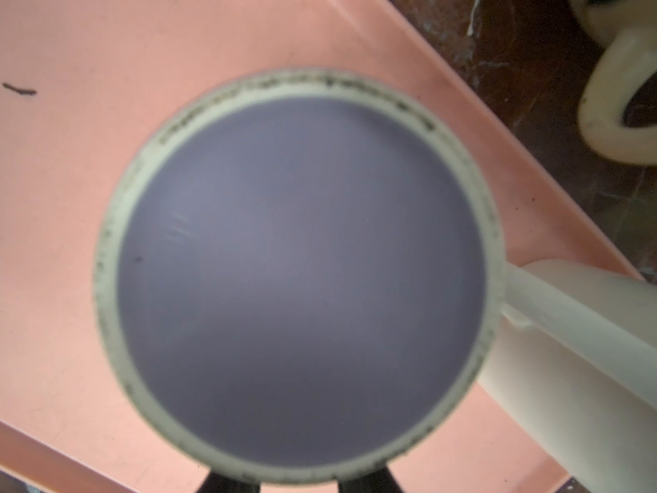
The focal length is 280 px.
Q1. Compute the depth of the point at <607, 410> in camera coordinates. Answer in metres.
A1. 0.10

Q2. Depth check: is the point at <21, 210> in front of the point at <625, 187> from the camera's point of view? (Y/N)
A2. Y

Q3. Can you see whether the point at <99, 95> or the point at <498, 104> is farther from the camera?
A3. point at <498, 104>

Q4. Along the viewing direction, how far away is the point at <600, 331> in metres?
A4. 0.10

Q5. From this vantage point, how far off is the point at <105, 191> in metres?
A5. 0.11

